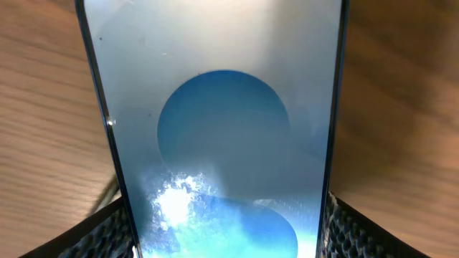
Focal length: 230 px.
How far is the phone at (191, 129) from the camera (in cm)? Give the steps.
Real size ≈ 7.1 cm
Edge pixels: (105, 129), (333, 129)
Size in the image = 333 - 105 = 228 px
Depth = focal length * real size / size in the image = 230 * 7.1 / 228 = 7.2 cm
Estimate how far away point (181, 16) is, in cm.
6.2
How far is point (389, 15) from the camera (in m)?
0.07
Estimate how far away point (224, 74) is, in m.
0.07
